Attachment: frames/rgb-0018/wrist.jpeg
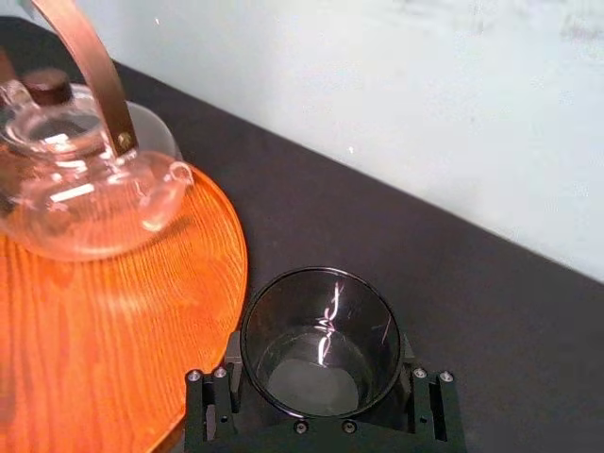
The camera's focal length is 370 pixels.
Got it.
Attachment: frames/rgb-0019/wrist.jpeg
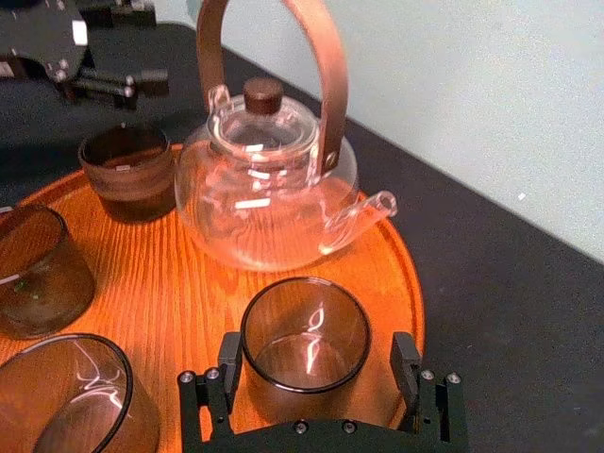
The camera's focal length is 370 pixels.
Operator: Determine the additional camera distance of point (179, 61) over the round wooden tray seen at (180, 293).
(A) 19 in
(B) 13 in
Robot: B
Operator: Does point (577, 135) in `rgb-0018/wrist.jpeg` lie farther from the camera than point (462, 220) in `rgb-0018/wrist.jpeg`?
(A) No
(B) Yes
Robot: A
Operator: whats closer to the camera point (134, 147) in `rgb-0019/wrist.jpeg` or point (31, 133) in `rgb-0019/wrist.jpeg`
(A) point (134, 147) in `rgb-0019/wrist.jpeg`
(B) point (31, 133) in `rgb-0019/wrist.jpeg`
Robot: A
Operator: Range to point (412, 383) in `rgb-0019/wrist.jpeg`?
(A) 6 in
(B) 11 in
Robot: A
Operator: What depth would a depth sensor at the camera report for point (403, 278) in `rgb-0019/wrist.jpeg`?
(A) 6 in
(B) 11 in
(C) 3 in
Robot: B
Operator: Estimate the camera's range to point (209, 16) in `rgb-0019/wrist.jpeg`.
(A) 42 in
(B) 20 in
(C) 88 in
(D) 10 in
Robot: D
